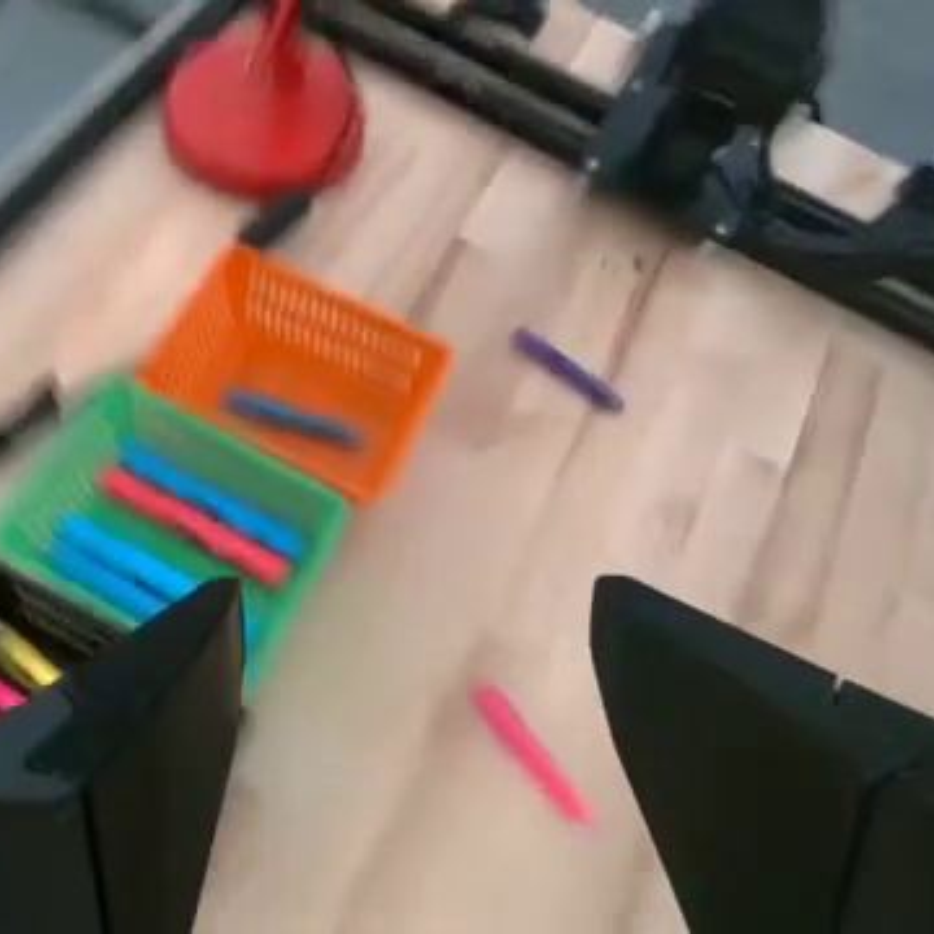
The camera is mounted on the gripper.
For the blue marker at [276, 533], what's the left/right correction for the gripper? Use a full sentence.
Measured sideways from the fingers, the position of the blue marker at [276, 533] is 53 millimetres left.
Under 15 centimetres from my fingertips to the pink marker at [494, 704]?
nope
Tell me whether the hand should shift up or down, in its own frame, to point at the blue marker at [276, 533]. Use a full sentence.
In the gripper's frame, the vertical direction toward the blue marker at [276, 533] is down.
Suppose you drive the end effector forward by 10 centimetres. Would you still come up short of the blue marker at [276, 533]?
yep
